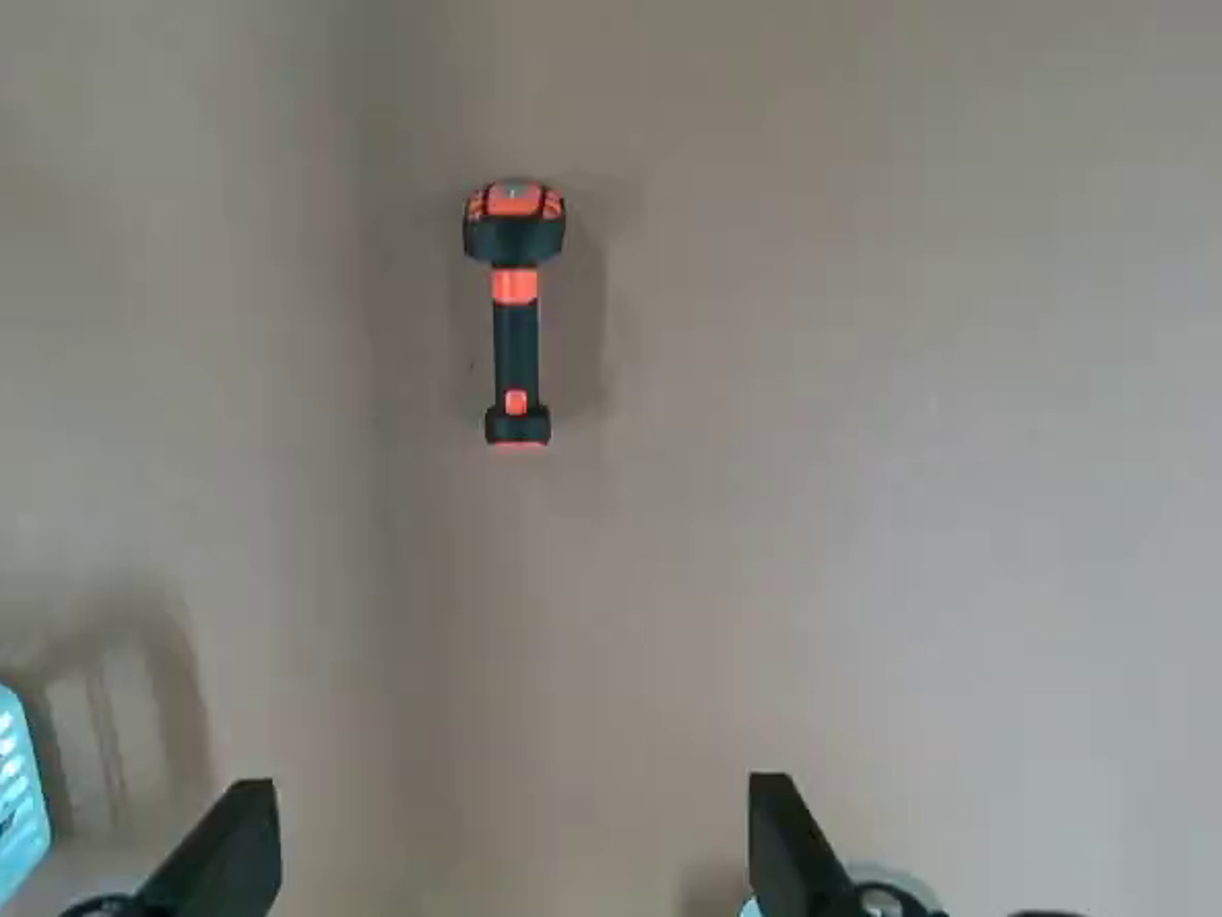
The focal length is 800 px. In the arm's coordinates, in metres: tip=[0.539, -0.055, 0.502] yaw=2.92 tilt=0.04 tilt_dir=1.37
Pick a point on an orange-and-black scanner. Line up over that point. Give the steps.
Orange-and-black scanner: at (512, 228)
Where the gripper would land: (555, 471)
Gap right in the image ≈ -0.025 m
Gap up in the image ≈ 0.173 m
Image right, in the arm's axes = (cos(yaw), sin(yaw)) = (cos(2.92), sin(2.92)) = (-0.976, 0.220)
Image up, in the arm's axes = (-sin(yaw), cos(yaw)) = (-0.220, -0.976)
Move = gap right · image right + gap up · image up = -0.025 · (-0.976, 0.220) + 0.173 · (-0.220, -0.976) = (-0.014, -0.174) m
Goal = tip + move = (0.539, -0.055) + (-0.014, -0.174) = (0.525, -0.229) m
Length of the move = √((-0.014)² + (-0.174)²) = 0.175 m
Lined up to begin with (within 0.02 m)? 0.175 ≥ 0.02, so no
